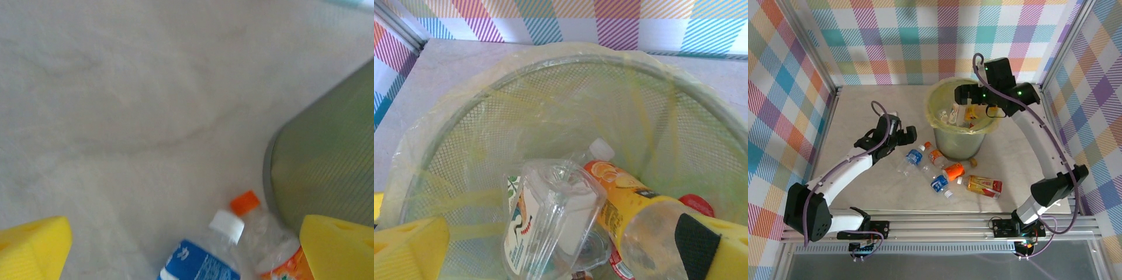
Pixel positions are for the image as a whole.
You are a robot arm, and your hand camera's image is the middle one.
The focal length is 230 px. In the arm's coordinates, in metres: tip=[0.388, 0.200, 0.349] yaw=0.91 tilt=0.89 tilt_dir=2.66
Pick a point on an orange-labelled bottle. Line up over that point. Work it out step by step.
Orange-labelled bottle: pixel (631, 216)
Spot straight below the gripper: (591, 234)
Gap right in the image ≈ 0.033 m
Gap up in the image ≈ 0.012 m
Image right, in the arm's axes = (cos(yaw), sin(yaw)) = (cos(0.91), sin(0.91)) = (0.614, 0.790)
Image up, in the arm's axes = (-sin(yaw), cos(yaw)) = (-0.790, 0.614)
Move = gap right × image right + gap up × image up = 0.033 × (0.614, 0.790) + 0.012 × (-0.790, 0.614) = (0.011, 0.033) m
New position = tip + move = (0.388, 0.200) + (0.011, 0.033) = (0.399, 0.233) m
Distance to move = √(0.011² + 0.033²) = 0.035 m
Lined up to begin with (within 0.02 m)? 0.035 ≥ 0.02, so no
